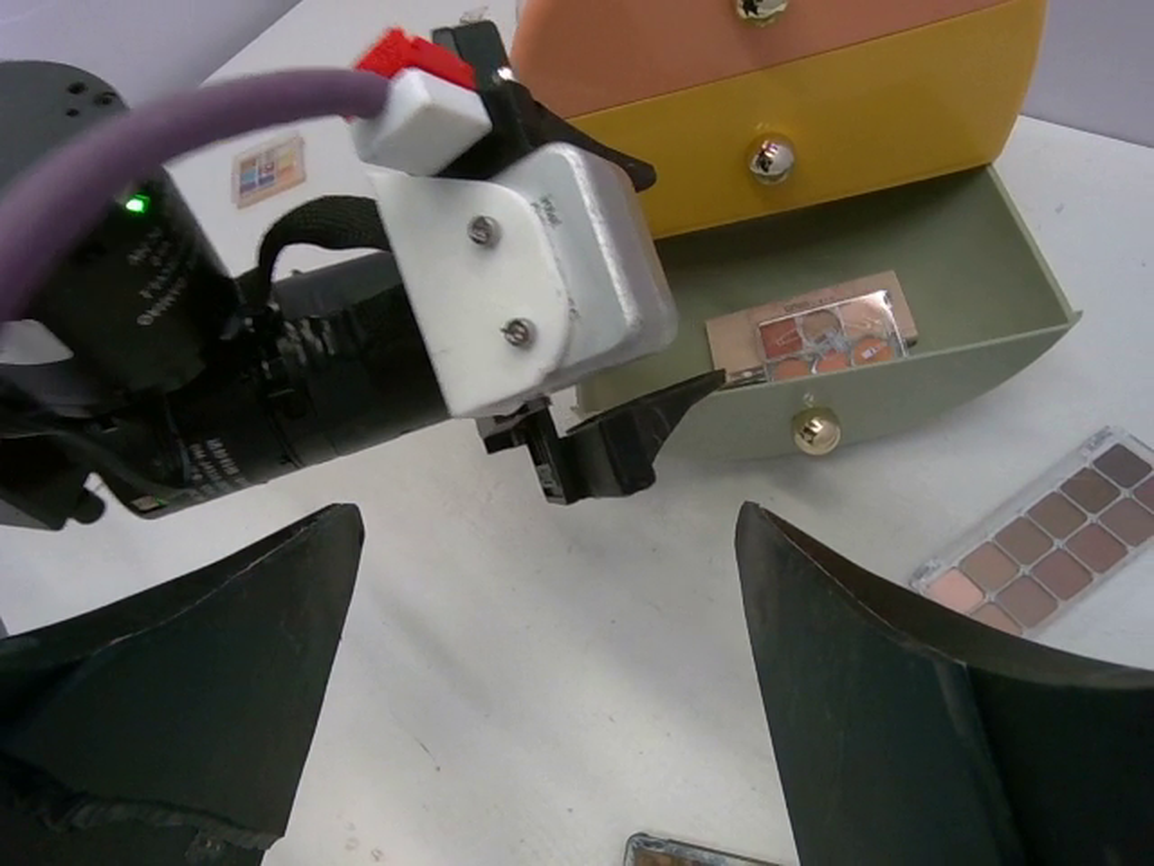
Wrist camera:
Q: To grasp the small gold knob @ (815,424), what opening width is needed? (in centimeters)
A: 2.1cm
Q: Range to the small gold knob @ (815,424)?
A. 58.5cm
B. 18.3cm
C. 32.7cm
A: C
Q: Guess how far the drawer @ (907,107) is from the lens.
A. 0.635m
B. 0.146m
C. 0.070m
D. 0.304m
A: D
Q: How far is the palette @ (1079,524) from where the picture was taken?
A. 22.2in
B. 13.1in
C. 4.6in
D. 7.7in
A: B
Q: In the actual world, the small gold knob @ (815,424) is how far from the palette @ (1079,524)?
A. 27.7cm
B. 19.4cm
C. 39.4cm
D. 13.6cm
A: D
